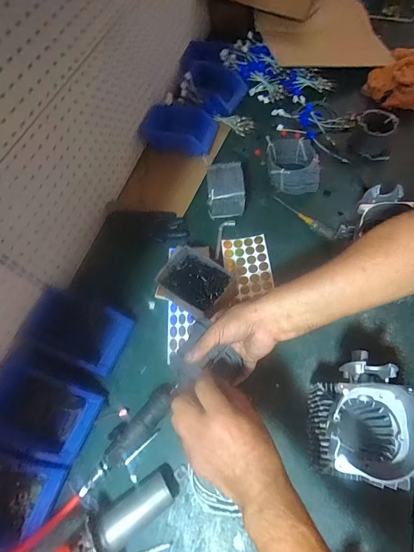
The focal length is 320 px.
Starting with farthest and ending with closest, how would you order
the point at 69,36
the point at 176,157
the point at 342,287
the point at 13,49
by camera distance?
the point at 176,157
the point at 69,36
the point at 13,49
the point at 342,287

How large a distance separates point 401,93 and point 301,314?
2.818ft

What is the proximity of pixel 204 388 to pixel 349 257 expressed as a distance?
235 mm

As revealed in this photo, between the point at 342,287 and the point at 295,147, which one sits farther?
the point at 295,147

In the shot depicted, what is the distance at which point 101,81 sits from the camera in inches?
25.81

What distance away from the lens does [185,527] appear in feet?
1.882

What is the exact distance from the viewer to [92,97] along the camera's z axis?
0.646m

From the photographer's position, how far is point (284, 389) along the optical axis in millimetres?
626

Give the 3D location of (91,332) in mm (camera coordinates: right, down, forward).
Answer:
(-223, 108, 667)

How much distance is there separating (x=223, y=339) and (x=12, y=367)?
0.406 metres

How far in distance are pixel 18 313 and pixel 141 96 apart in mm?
590

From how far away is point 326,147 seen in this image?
2.768 feet

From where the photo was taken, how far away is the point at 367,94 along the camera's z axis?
0.902 metres

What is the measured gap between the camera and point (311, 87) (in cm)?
93.0

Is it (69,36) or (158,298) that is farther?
(158,298)

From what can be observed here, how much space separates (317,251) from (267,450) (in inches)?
18.94

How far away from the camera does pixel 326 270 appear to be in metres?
0.393

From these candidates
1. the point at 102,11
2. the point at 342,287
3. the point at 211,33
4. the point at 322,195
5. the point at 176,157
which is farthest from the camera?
the point at 211,33

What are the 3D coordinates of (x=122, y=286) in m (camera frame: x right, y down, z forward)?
(-0.179, 0.020, 0.717)

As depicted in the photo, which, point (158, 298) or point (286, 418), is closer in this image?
point (286, 418)

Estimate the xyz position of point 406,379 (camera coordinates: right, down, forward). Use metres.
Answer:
(0.386, 0.199, 0.615)

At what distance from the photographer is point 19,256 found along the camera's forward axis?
61.2 cm

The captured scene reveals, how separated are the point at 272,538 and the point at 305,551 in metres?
0.031
